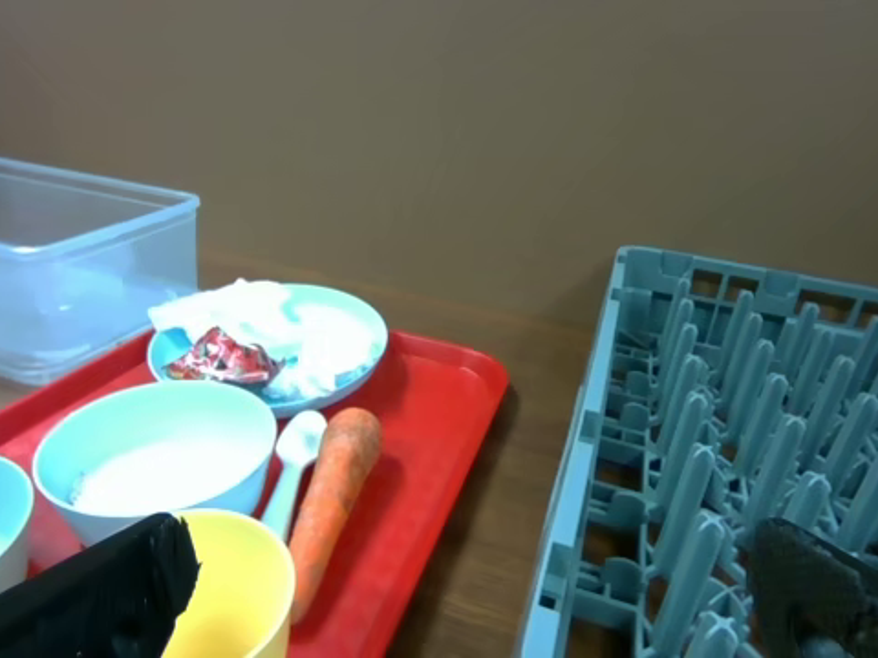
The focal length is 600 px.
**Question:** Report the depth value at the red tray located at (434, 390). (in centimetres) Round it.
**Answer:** Looks like 48 centimetres.

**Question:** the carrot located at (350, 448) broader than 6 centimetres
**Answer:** no

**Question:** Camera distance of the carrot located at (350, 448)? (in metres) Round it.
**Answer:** 0.35 metres, roughly.

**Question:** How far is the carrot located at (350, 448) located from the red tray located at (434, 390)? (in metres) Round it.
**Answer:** I get 0.14 metres.

